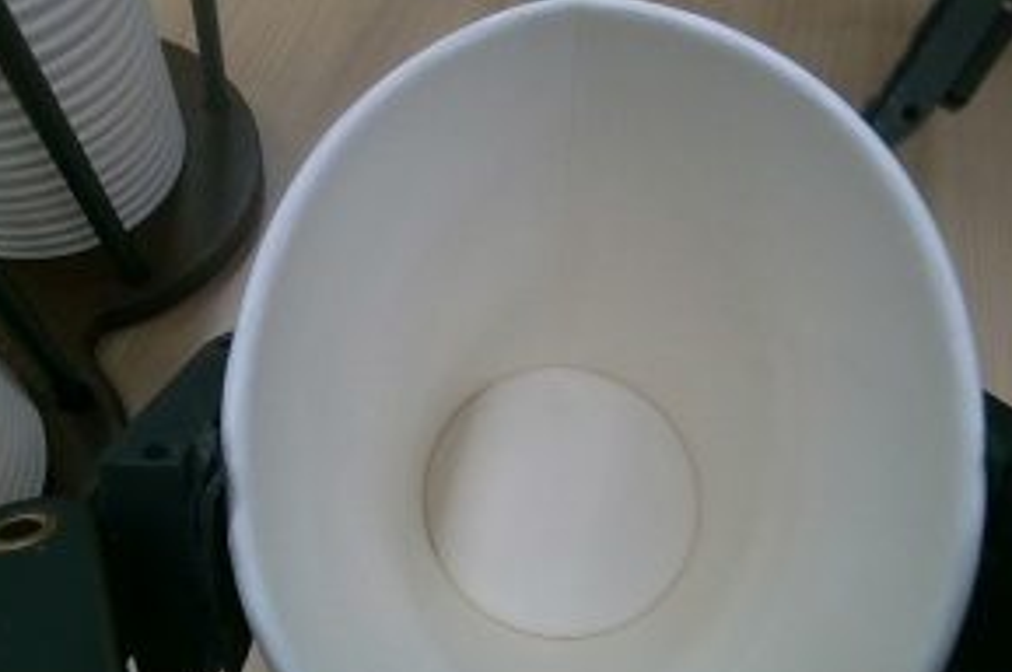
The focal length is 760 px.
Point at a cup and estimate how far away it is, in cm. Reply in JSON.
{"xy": [590, 414], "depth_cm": 14.2}
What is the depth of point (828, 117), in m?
0.075
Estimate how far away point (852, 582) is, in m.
0.076
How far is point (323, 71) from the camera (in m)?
0.264
